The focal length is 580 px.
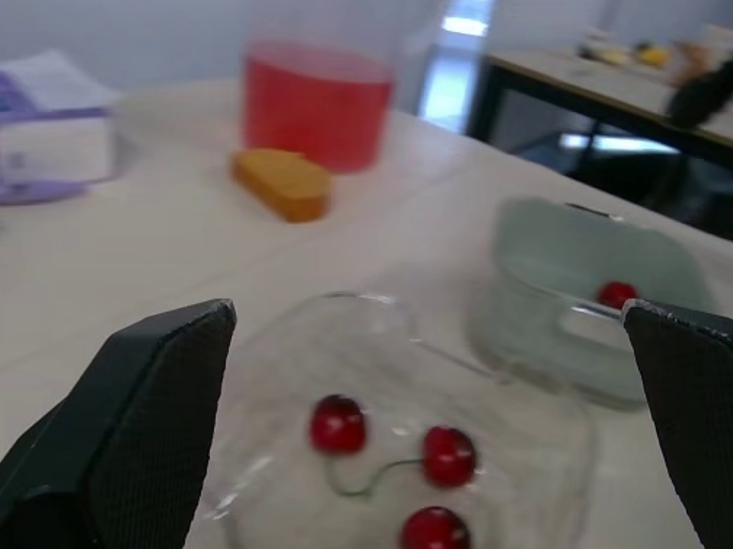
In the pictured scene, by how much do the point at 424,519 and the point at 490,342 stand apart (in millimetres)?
147

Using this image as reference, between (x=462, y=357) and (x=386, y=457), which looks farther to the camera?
(x=462, y=357)

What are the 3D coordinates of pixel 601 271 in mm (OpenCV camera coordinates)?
(194, -2, 468)

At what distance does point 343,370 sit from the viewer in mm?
360

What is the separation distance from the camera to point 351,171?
631mm

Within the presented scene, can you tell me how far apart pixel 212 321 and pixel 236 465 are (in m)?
0.217

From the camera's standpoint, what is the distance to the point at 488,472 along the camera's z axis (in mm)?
315

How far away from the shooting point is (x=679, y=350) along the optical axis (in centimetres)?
8.3

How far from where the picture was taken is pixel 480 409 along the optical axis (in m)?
0.353

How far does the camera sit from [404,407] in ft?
1.128

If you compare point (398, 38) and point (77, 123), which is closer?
point (77, 123)

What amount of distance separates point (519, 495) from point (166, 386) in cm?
27.8

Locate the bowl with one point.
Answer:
(553, 427)

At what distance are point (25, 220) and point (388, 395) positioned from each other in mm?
310

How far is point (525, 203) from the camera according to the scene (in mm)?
455

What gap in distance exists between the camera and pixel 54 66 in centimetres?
52.5

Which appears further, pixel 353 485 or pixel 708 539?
pixel 353 485

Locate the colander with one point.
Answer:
[669, 267]

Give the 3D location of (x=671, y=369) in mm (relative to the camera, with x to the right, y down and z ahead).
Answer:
(46, 14, 85)
